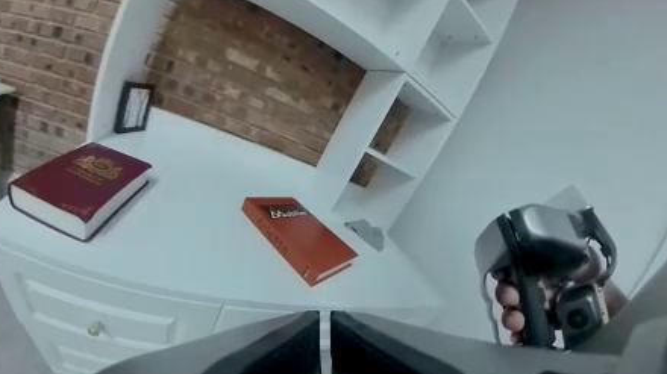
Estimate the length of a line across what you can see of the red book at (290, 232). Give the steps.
Real size ≈ 26.1 cm
Edge pixels: (249, 197), (337, 273)
Size in pixels = √((337 - 249)² + (273 - 197)²) = 116 px
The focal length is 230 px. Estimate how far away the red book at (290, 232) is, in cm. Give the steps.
Depth = focal length × real size / size in pixels = 230 × 26.1 / 116 = 51.8 cm
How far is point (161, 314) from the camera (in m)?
0.285
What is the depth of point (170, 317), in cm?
29.3
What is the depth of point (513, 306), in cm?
12.7
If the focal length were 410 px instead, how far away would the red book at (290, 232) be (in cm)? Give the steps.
Depth = focal length × real size / size in pixels = 410 × 26.1 / 116 = 92.2 cm
